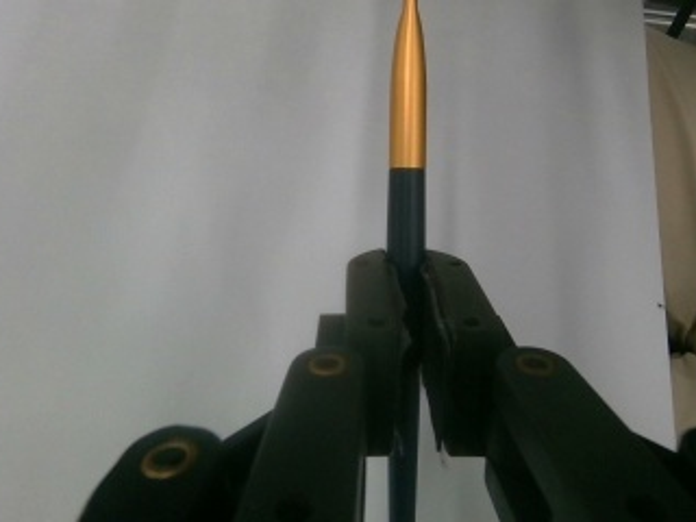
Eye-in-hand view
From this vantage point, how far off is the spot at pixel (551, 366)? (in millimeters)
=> 68 millimeters.
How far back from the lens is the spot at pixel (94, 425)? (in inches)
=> Maybe 7.1 inches.
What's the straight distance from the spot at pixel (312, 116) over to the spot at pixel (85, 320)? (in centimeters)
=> It comes to 13.7 centimeters.
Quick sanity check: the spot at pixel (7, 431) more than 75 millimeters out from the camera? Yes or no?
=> Yes
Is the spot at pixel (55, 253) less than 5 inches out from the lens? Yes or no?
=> No
